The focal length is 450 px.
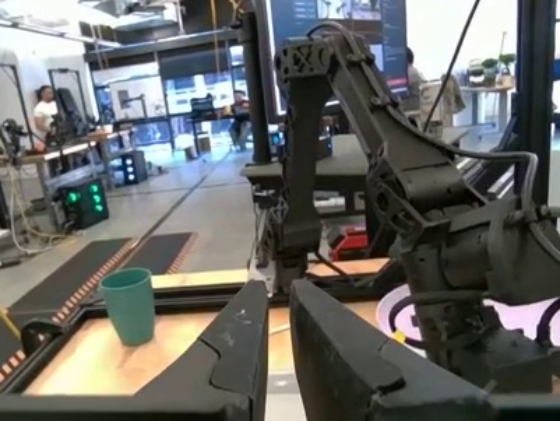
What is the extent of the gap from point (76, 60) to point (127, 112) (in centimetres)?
101.7

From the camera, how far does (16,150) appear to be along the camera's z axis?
4663 millimetres

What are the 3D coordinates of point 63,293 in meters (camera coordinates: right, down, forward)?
(-1.572, 0.597, 3.120)

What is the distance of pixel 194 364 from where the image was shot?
0.065m

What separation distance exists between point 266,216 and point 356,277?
19.5 cm

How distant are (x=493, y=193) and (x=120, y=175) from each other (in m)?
5.790

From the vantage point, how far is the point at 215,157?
629.5cm

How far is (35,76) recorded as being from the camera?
18.636 ft

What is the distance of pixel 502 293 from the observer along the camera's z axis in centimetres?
33.1

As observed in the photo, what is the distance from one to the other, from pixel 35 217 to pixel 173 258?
241.1cm

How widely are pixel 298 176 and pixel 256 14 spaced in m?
0.577

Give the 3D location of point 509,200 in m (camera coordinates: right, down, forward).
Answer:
(0.166, -0.007, 0.346)

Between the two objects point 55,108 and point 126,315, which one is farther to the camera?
point 55,108

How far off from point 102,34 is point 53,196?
2.491m

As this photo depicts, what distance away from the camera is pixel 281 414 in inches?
19.69

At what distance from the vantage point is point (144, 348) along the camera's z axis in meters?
0.661

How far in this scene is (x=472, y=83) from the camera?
533.6cm

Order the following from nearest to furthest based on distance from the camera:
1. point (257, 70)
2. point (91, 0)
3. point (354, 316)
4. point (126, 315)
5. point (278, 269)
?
point (354, 316), point (126, 315), point (278, 269), point (257, 70), point (91, 0)

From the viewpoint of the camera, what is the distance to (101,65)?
5960mm

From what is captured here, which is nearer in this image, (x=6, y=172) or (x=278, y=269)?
(x=278, y=269)

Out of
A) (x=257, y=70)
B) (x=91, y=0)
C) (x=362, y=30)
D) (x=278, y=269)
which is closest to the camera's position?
(x=278, y=269)

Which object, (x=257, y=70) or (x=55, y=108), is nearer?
(x=257, y=70)

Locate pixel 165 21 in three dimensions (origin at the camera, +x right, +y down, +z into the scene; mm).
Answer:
(-1552, -2538, 6059)
